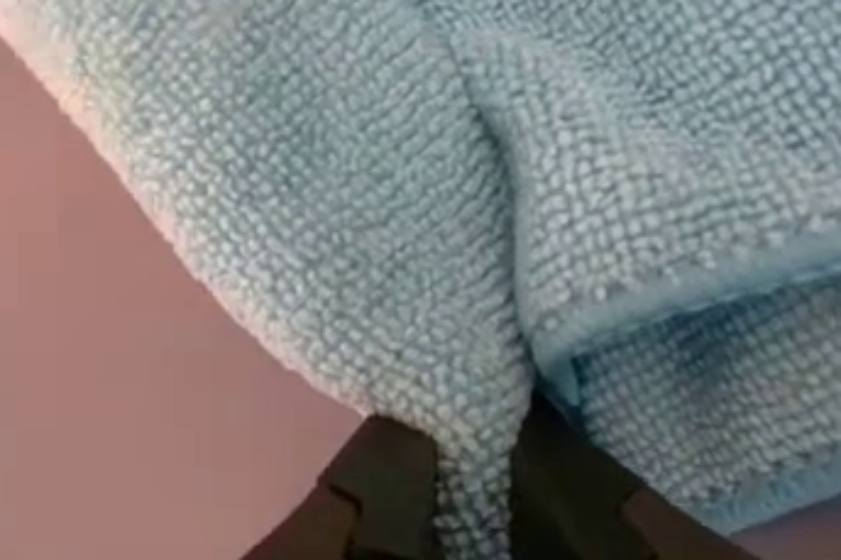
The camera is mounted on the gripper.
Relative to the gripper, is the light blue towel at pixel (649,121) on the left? no
